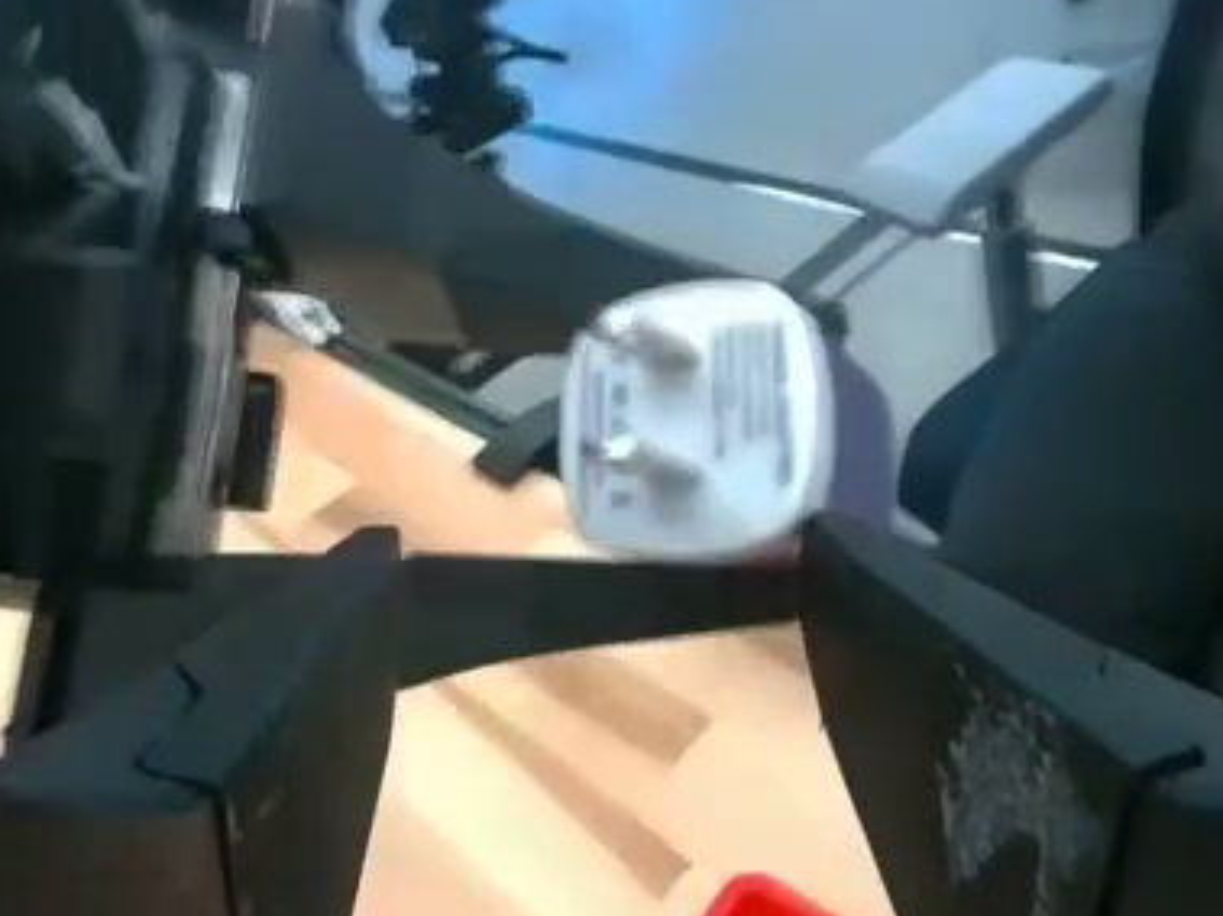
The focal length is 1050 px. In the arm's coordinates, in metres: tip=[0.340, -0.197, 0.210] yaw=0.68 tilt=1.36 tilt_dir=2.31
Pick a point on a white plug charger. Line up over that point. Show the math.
White plug charger: at (697, 445)
Spot straight below the gripper: (639, 655)
Error right in the picture ≈ 0.011 m
Error up in the picture ≈ 0.008 m
Picture right, in the arm's axes = (cos(yaw), sin(yaw)) = (cos(0.68), sin(0.68)) = (0.778, 0.629)
Picture up, in the arm's axes = (-sin(yaw), cos(yaw)) = (-0.629, 0.778)
Move = error right × picture right + error up × picture up = 0.011 × (0.778, 0.629) + 0.008 × (-0.629, 0.778) = (0.004, 0.013) m
Target = tip + move = (0.340, -0.197) + (0.004, 0.013) = (0.344, -0.184) m
Distance to move = √(0.004² + 0.013²) = 0.014 m
Already lined up (within 0.02 m)? 0.014 < 0.02, so yes
